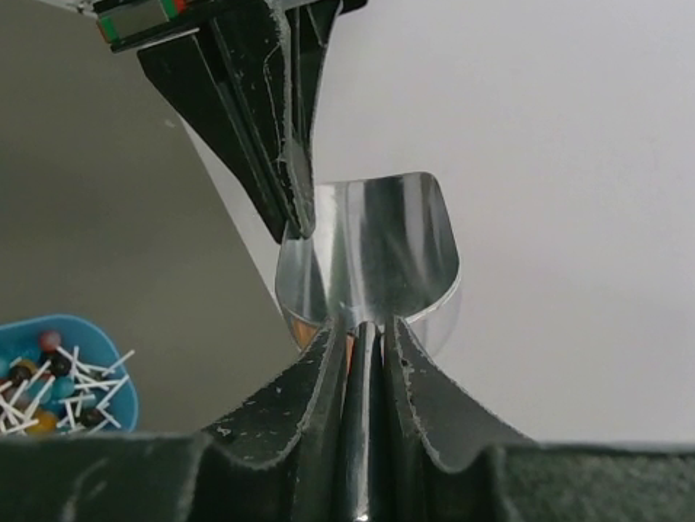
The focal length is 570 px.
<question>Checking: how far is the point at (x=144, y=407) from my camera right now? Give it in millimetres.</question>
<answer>Approximately 468 mm.</answer>
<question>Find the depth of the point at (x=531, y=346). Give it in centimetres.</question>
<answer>I'd say 53.5 cm.</answer>
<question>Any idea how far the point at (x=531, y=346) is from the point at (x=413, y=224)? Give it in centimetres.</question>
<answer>~38.4 cm</answer>
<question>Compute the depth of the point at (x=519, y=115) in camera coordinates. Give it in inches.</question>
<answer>The point at (x=519, y=115) sits about 20.2 in away.</answer>
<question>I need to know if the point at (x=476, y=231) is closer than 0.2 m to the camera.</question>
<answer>no</answer>
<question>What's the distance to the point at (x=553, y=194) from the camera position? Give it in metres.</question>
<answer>Roughly 0.507 m.</answer>
